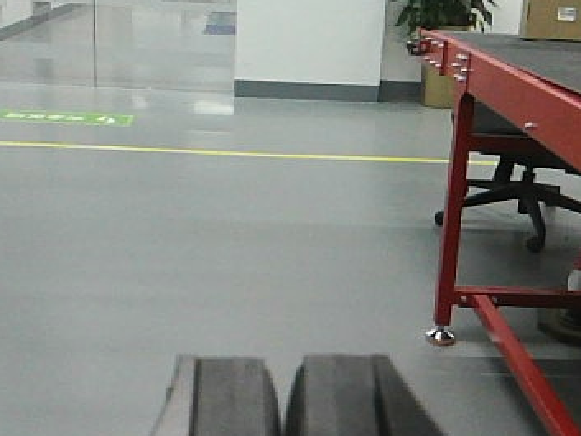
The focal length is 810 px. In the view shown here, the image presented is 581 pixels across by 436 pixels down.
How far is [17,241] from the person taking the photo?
8.802ft

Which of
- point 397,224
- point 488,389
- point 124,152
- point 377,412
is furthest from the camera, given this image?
point 124,152

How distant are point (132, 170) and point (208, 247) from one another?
977 millimetres

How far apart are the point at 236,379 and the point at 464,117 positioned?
197.6cm

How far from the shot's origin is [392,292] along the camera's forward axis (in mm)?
2460

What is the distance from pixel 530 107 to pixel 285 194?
1.830m

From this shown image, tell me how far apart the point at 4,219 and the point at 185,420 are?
2.938 m

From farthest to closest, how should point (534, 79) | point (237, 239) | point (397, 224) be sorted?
point (397, 224), point (237, 239), point (534, 79)

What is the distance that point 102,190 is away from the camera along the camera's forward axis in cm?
324.6

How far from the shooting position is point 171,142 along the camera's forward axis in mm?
4049

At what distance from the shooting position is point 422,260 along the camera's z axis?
8.908 feet

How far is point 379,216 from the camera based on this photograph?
3129 mm

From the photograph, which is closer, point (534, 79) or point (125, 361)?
point (534, 79)

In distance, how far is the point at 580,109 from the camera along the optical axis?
1.285m

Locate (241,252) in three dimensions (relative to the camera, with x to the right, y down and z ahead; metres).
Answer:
(-0.165, 0.114, 2.687)

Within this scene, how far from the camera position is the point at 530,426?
1823 millimetres

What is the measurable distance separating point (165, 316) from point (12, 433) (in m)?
0.607

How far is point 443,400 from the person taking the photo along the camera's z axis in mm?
1904

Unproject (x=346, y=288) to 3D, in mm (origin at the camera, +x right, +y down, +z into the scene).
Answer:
(167, 214, 2466)

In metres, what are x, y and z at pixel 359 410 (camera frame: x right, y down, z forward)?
(0.008, 0.023, 0.098)

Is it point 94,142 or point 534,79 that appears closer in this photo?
point 534,79

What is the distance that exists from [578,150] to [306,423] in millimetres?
1269
